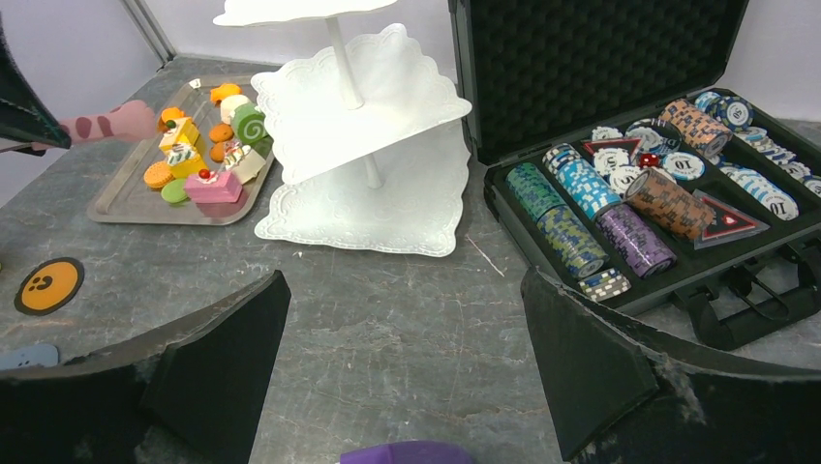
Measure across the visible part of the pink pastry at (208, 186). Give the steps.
True size ≈ 7.3 cm
Endpoints: (184, 186), (241, 186)
Size in the image = 241 - 184 = 57 px
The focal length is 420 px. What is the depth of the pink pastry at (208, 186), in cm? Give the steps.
Distance = focal length * true size / size in the image = 420 * 7.3 / 57 = 53.8 cm
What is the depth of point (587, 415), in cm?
9.6
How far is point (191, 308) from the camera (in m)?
0.480
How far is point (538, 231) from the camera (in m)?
0.419
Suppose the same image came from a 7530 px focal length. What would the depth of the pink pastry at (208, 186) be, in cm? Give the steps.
Distance = focal length * true size / size in the image = 7530 * 7.3 / 57 = 964.4 cm
